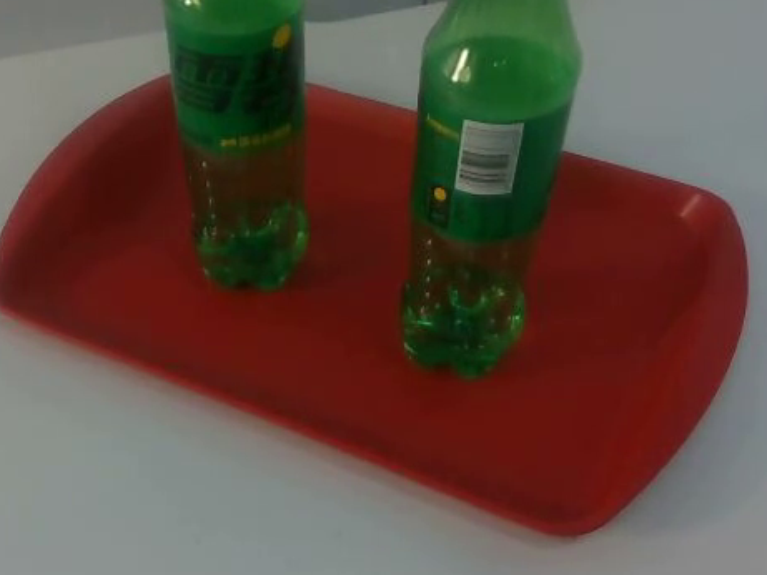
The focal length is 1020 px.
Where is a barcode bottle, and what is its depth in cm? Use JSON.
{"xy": [483, 186], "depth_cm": 41.6}
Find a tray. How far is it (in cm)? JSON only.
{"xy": [624, 354], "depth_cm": 51.8}
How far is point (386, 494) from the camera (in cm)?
47.1
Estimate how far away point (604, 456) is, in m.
0.476
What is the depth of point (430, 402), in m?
0.501
